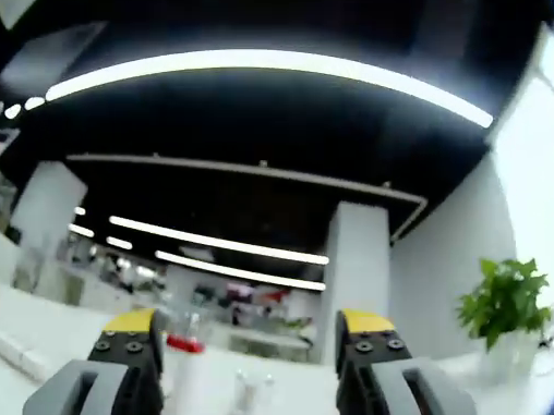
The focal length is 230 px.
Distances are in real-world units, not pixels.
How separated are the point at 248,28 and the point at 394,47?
1236mm

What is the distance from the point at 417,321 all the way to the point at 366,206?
1.829 m

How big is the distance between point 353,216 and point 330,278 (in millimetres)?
883

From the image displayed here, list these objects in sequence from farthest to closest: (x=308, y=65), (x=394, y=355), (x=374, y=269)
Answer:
(x=374, y=269)
(x=308, y=65)
(x=394, y=355)

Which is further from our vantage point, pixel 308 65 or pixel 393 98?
pixel 393 98

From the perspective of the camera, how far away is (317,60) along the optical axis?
1429 millimetres

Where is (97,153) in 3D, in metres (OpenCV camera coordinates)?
(-3.046, -0.975, 3.030)

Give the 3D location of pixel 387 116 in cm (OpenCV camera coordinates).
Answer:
(117.4, -94.7, 209.1)

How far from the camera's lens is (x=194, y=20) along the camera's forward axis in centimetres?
143.8

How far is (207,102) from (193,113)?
268mm

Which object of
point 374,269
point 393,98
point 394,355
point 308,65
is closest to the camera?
point 394,355

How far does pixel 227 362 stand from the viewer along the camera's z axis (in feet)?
2.104

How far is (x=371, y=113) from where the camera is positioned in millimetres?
2128

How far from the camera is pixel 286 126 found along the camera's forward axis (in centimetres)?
249.3

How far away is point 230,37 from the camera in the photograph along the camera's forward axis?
160.2 cm

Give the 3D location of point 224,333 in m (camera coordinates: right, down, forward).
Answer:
(-0.502, 1.269, 2.030)

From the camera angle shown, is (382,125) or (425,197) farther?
(425,197)

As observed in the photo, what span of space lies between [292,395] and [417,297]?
3.184m

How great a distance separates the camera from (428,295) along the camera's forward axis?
2.472 metres

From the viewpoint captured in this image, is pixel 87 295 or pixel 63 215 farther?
pixel 63 215

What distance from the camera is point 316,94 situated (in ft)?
6.850

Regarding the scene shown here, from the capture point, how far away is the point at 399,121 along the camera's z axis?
2.096 metres

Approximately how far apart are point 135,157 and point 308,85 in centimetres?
259.3
